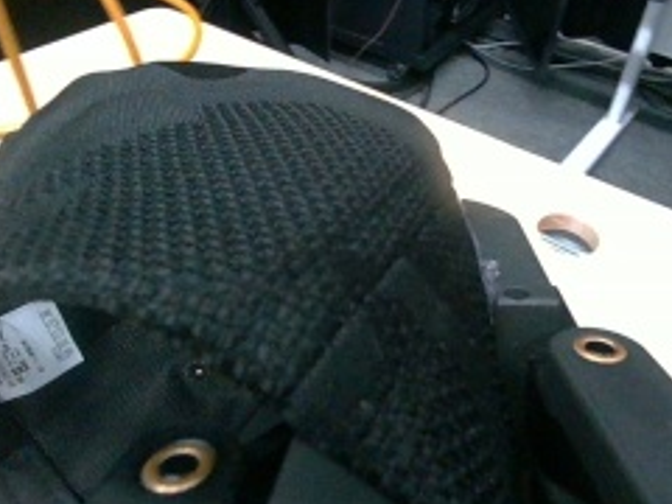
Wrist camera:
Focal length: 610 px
The surface at (592, 63) closer than the surface at (625, 247)? True or false? Answer: false
Looking at this photo, what's the depth of the surface at (404, 60)? Answer: 175 cm
Quick one: the surface at (662, 65) or the surface at (85, 63), which is farther out from the camera? Answer: the surface at (662, 65)
Give me the range from the camera to the surface at (424, 51). Answer: 177 cm
Taking depth into account, what's the distance between the surface at (404, 60) and the surface at (519, 21)? Answer: 47 cm
Quick check: how far is the surface at (662, 65) from the surface at (592, 63)? Answer: 23 cm
